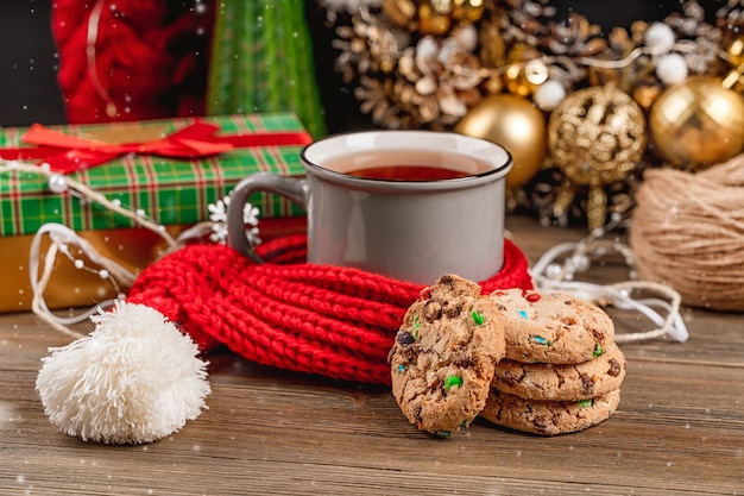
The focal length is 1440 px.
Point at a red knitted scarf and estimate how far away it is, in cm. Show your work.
Position in the image: (291, 306)
Edge pixels: (127, 299), (530, 288)
Apparent size = sqrt((530 - 127)^2 + (299 - 288)^2) = 403 px
Real size ≈ 18.1 cm
Depth = focal length * real size / apparent size = 1440 * 18.1 / 403 = 64.7 cm
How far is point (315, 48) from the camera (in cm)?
92.1
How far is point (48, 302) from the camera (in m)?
0.715
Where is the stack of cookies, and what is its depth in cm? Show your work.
Position in the image: (505, 359)
Edge pixels: (389, 355), (624, 369)
Apparent size = sqrt((624 - 389)^2 + (369 - 355)^2) = 235 px
Real size ≈ 9.7 cm
Depth = focal length * real size / apparent size = 1440 * 9.7 / 235 = 59.4 cm
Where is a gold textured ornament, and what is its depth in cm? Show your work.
Position in the image: (594, 145)
Edge pixels: (590, 228), (609, 85)
Apparent size = sqrt((609 - 590)^2 + (228 - 85)^2) = 144 px
Real size ≈ 8.2 cm
Depth = focal length * real size / apparent size = 1440 * 8.2 / 144 = 82.0 cm
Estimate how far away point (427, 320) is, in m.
0.599
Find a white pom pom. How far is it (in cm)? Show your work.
Position in the image: (124, 380)
Edge pixels: (39, 395), (206, 363)
Apparent size = sqrt((206 - 39)^2 + (395 - 363)^2) = 170 px
Real size ≈ 6.9 cm
Depth = focal length * real size / apparent size = 1440 * 6.9 / 170 = 58.4 cm
